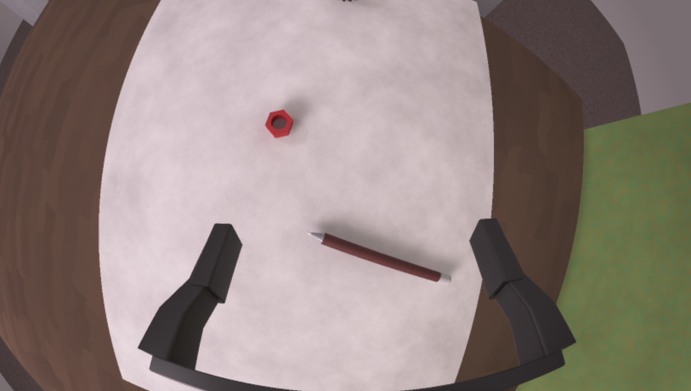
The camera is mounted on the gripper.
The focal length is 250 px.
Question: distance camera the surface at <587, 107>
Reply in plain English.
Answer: Maybe 1452 millimetres.

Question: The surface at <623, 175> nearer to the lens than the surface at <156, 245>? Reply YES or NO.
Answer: NO

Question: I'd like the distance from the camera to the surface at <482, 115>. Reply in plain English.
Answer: Around 224 millimetres.

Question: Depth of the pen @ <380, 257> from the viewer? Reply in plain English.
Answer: Looks like 194 millimetres.

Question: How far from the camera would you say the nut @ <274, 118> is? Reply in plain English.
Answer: The depth is 187 millimetres.

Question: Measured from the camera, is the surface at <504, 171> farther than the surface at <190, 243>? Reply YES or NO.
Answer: YES

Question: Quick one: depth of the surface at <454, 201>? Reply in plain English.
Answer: About 215 millimetres from the camera.

